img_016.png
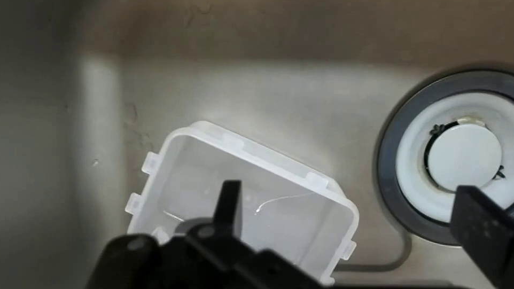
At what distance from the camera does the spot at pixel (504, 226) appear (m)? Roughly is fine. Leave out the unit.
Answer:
0.12
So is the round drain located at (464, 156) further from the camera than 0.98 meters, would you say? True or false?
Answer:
false
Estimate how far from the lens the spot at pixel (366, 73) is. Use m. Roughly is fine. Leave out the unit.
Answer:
0.36
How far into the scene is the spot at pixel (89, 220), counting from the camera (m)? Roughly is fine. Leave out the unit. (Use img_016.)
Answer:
0.40
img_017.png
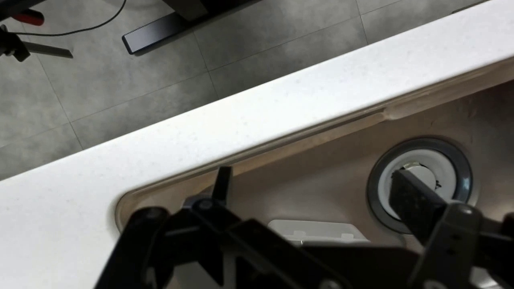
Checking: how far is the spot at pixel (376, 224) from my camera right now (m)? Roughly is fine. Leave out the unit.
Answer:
0.55
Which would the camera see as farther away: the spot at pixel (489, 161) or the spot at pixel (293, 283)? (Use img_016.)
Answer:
spot at pixel (489, 161)
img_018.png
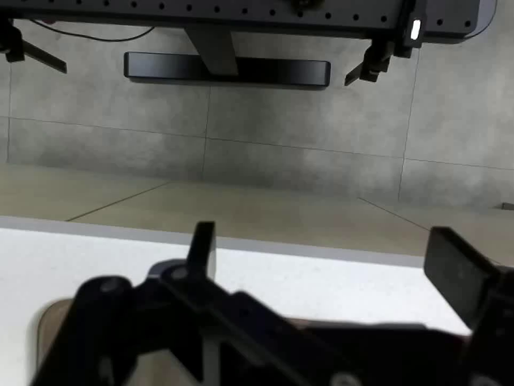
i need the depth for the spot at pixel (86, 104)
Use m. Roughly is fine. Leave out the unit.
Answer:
1.21
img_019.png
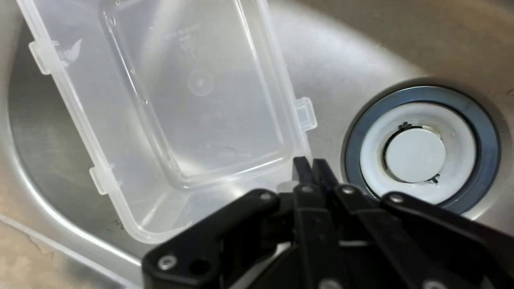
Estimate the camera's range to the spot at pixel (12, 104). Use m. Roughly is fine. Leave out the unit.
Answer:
0.43
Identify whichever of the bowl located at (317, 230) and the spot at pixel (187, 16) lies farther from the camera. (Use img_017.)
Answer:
spot at pixel (187, 16)
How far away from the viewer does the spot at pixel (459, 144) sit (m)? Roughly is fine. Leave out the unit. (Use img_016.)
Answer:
0.40
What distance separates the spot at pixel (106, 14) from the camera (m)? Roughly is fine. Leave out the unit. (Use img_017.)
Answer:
1.12
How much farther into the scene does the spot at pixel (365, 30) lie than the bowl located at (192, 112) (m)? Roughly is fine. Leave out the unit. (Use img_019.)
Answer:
0.09
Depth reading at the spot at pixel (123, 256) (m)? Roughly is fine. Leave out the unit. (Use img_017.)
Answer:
0.09
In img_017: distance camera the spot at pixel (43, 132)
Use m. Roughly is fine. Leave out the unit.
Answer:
1.23
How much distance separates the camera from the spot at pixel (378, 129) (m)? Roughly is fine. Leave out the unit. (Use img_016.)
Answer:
0.38
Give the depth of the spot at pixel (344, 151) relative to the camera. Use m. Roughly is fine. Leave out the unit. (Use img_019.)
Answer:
0.39
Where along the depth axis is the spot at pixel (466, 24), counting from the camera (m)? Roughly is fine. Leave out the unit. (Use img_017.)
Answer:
0.27
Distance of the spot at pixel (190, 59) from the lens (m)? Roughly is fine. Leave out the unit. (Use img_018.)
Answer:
1.16
